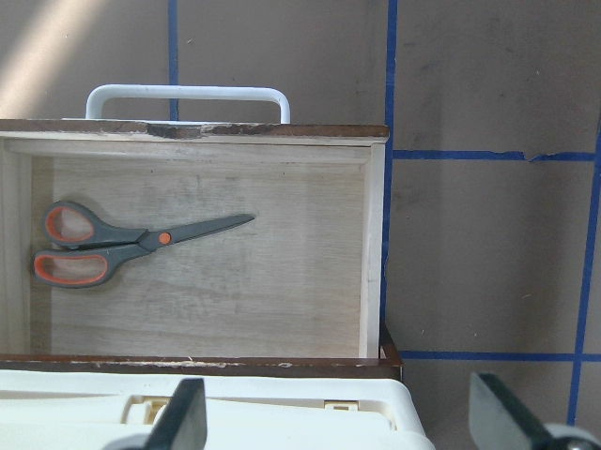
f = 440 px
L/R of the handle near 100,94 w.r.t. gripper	left
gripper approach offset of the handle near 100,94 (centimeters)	20
